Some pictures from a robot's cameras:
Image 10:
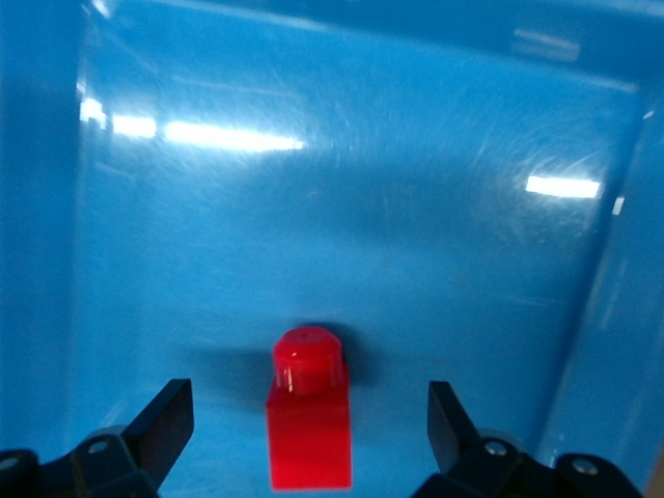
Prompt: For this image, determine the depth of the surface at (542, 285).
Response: 0.170 meters

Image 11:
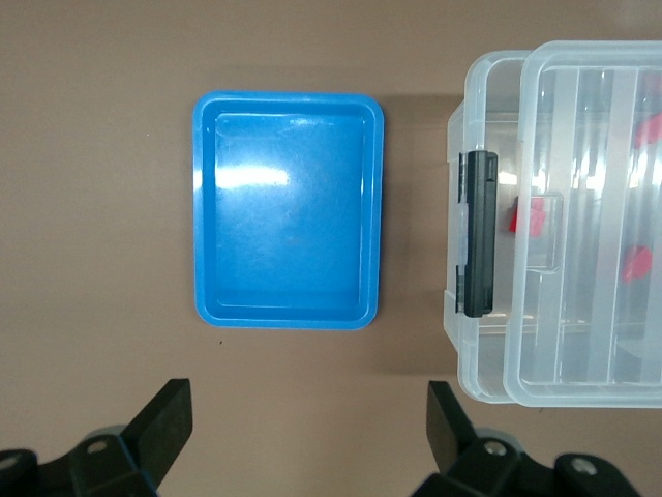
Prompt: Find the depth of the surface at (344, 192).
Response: 0.598 meters

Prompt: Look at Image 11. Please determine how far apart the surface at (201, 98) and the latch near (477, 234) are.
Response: 0.413 meters

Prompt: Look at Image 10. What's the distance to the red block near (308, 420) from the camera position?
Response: 0.145 meters

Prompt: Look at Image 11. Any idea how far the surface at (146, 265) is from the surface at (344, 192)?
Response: 0.321 meters

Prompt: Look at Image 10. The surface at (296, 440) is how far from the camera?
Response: 0.147 meters

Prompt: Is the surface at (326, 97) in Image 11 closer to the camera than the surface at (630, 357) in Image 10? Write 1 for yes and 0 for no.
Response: 0

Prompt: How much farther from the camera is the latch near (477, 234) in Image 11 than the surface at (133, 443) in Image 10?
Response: 0.320 meters

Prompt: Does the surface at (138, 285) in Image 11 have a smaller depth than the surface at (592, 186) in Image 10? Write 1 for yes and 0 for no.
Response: 0

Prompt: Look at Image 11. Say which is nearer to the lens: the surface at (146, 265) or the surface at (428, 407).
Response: The surface at (428, 407)

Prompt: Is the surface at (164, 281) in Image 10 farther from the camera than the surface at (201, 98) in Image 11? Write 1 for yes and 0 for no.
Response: 0

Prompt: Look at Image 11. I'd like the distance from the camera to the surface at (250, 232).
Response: 0.602 meters

